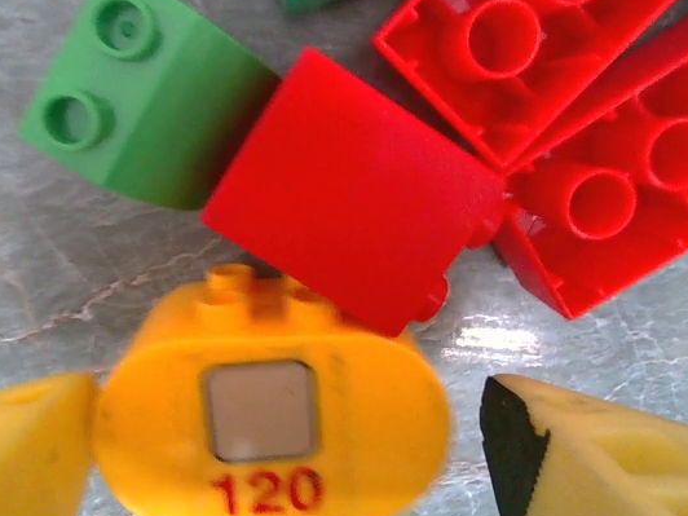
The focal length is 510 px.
Nudge the red hollow-side-up brick located at 519,20 a little rightward in the picture: are the smooth-faced red brick located at 344,207 and the red hollow-side-up brick located at 519,20 then closer together or further apart?
A: further apart
B: closer together
A: further apart

Suppose the green sloped brick located at 137,102 and a cup placed at the exact middle of the image trade positions. Which way does the cup travel, right or left?
A: left
B: right
A: left

If a laser pointer held at the green sloped brick located at 137,102 put its dot on the red hollow-side-up brick located at 519,20, in which direction across the image was it shining, left or right?
A: right
B: left
A: right

